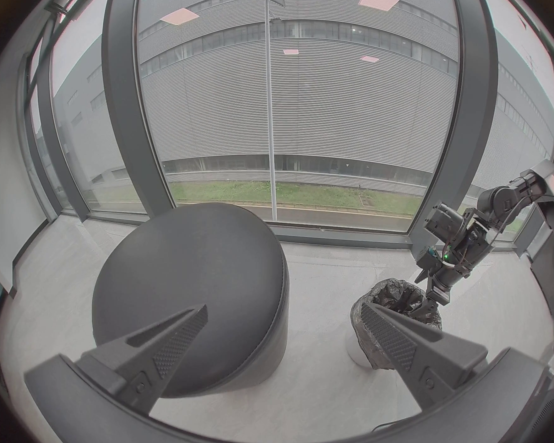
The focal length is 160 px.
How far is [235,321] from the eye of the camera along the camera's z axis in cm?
14.0

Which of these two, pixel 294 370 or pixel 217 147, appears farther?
pixel 217 147

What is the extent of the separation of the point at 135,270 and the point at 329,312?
59.7 cm

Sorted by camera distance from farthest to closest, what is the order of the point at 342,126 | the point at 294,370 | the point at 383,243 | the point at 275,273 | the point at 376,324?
the point at 383,243
the point at 342,126
the point at 294,370
the point at 275,273
the point at 376,324

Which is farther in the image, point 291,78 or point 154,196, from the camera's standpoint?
point 154,196

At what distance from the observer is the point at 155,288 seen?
0.538ft

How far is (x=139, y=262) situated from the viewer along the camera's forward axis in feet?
0.63

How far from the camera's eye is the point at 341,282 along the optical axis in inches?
24.77

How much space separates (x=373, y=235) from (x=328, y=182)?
37.1cm

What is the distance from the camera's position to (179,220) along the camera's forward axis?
25.2 centimetres

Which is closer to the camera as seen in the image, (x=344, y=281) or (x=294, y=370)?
(x=294, y=370)

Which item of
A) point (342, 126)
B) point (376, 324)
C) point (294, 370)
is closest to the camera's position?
point (376, 324)

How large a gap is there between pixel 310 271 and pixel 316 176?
1.351 ft

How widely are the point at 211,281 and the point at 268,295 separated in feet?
0.22

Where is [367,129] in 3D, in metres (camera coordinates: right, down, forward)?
(0.338, -0.350, 0.513)

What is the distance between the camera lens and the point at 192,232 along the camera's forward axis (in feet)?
0.76

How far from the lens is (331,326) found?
49.8cm

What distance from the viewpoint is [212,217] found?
25.3 cm

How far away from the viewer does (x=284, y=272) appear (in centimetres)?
19.0

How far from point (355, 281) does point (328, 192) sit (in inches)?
16.26

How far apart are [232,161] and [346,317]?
31.05 inches

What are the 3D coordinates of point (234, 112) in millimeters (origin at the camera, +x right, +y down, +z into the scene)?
(-168, -422, 549)

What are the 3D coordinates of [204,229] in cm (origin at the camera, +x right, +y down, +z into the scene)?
(-10.9, 1.2, 23.4)
